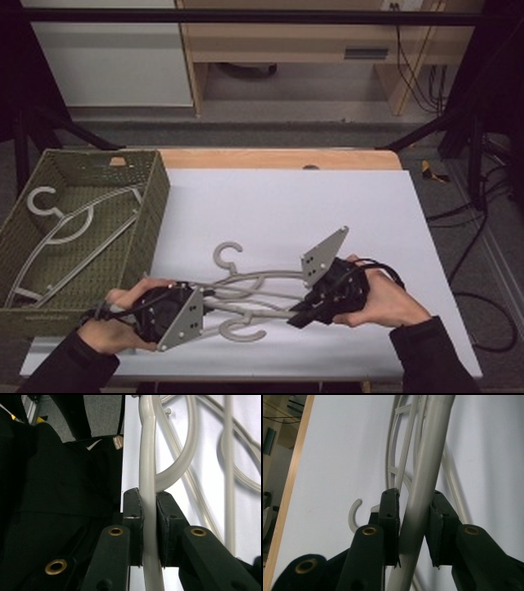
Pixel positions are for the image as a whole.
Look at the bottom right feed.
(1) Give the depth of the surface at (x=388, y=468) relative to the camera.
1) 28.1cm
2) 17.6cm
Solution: 1
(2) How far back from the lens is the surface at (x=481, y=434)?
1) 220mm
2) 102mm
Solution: 1
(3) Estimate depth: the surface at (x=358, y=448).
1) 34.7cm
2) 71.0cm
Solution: 1
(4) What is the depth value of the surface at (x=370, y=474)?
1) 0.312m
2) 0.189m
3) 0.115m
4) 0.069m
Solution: 1
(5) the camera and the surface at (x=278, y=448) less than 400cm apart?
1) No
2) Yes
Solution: 2
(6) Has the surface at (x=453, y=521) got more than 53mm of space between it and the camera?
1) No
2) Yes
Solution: 2
